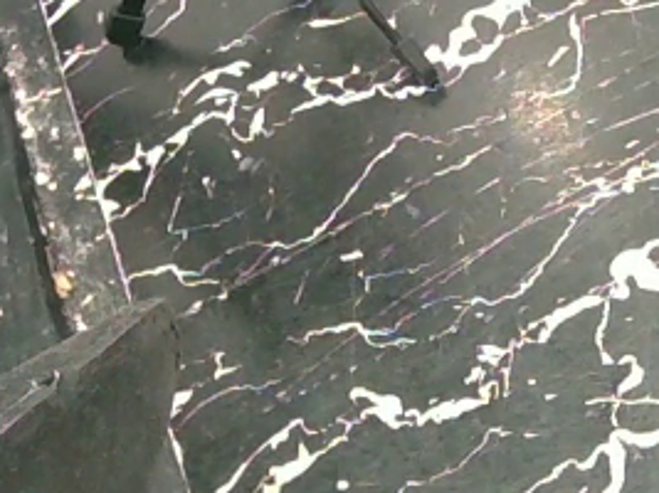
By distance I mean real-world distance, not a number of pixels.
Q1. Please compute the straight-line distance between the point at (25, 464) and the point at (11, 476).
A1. Somewhere around 0.4 cm.

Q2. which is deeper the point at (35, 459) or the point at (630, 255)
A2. The point at (630, 255) is the farther one.

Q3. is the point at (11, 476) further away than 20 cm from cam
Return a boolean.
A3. False

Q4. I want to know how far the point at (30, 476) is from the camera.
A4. Estimated at 10.3 cm.

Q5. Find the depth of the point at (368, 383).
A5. Estimated at 35.1 cm.

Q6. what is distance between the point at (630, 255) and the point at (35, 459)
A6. roughly 26.7 cm

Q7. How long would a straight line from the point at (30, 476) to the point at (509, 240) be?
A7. 26.9 cm or so.

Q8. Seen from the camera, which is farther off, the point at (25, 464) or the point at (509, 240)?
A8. The point at (509, 240), by depth.

